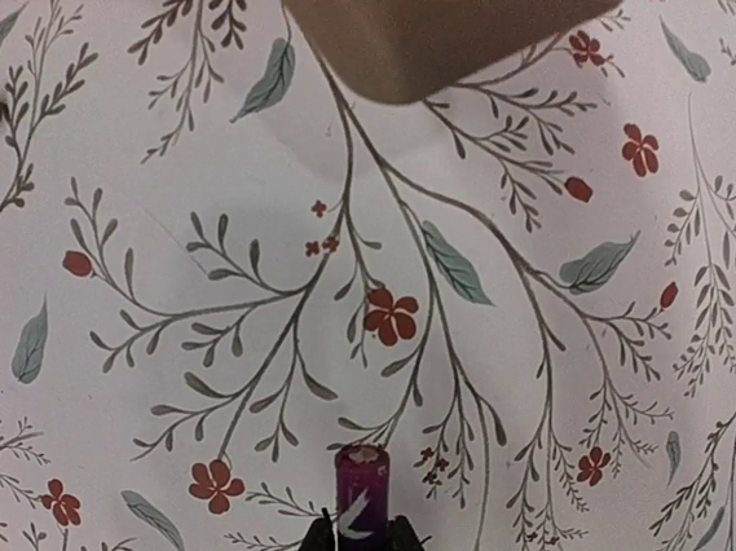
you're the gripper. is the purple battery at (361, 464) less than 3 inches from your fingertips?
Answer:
yes
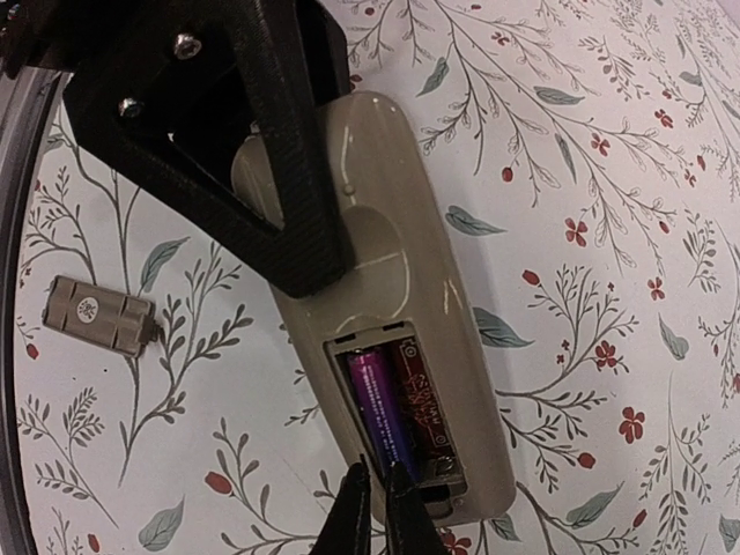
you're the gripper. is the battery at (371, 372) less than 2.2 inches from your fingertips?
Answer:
yes
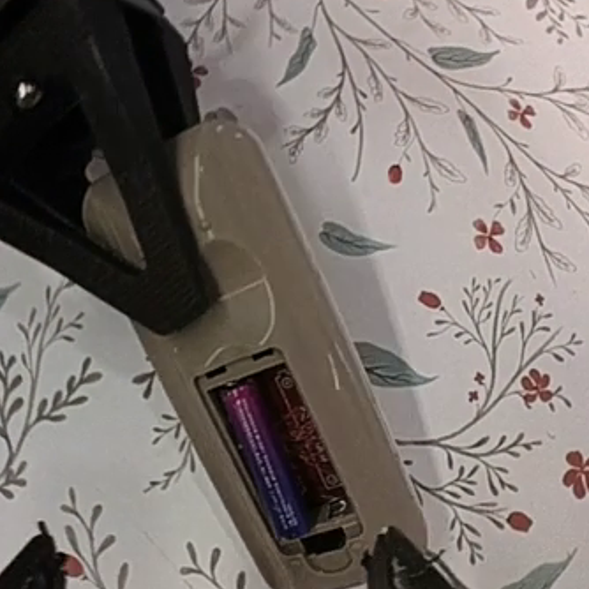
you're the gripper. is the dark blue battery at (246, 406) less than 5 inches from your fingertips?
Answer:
yes
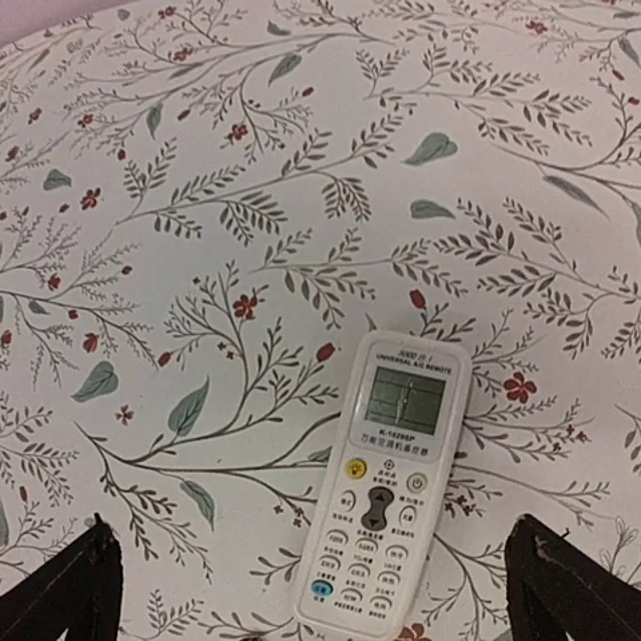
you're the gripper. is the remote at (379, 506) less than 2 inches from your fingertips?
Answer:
no
